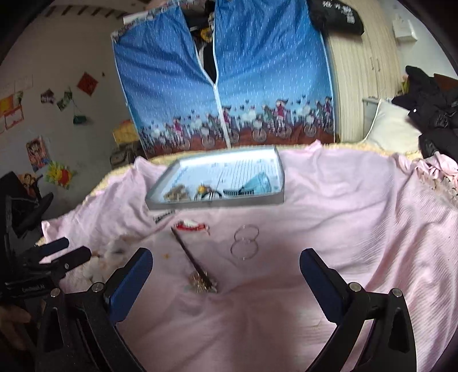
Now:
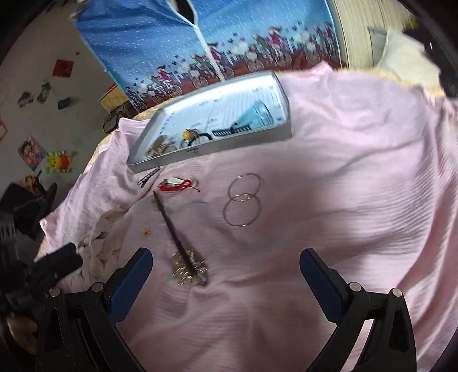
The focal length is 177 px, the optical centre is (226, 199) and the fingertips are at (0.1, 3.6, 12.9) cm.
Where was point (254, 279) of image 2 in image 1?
[253, 291]
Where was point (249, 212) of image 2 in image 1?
[250, 250]
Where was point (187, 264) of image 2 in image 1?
[203, 279]
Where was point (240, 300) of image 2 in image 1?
[242, 305]
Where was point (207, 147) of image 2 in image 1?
[218, 203]
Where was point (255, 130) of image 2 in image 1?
[257, 195]
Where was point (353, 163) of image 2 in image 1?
[326, 221]
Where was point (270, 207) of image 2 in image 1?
[264, 248]
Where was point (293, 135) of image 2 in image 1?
[284, 201]
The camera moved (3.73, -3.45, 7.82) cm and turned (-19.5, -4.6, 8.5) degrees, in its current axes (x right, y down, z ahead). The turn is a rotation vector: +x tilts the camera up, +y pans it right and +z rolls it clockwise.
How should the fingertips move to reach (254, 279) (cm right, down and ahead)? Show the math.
Same point in image 1: (253, 291)
Lens distortion: too large to triangulate
Depth by eye ~ 14.1 cm
Right of the camera ~ 2.4 cm
Down from the camera ~ 6.9 cm
From the fingertips = (right, down, depth) - fingertips = (2.4, 6.9, 14.1) - (0.1, 3.6, 12.9) = (2.3, 3.3, 1.2) cm
Between the fingers? no
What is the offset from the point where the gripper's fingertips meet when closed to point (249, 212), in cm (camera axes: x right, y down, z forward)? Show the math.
Same point in image 1: (250, 250)
Lens distortion: too large to triangulate
Depth by eye ~ 19.5 cm
Right of the camera = (x - centre x) * depth / focal length = (249 - 226) * 19.5 / 177 = 2.5 cm
Down from the camera = (y - centre y) * depth / focal length = (212 - 199) * 19.5 / 177 = 1.4 cm
From the fingertips = (right, down, depth) - fingertips = (2.5, 1.4, 19.5) - (0.1, 3.6, 12.9) = (2.4, -2.2, 6.6) cm
Between the fingers? no
